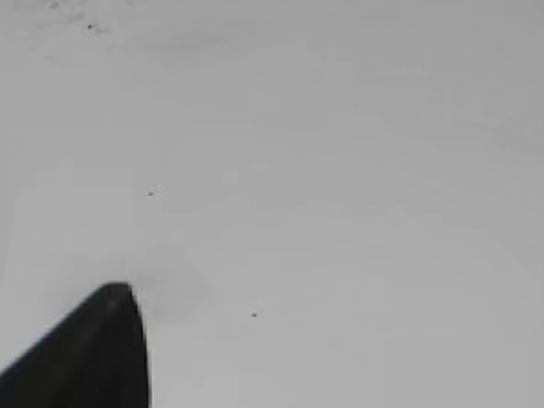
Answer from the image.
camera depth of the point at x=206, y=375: 0.358 metres
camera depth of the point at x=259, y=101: 0.434 metres
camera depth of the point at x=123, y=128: 0.436 metres
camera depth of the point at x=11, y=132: 0.446 metres
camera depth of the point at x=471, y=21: 0.445 metres
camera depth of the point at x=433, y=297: 0.359 metres
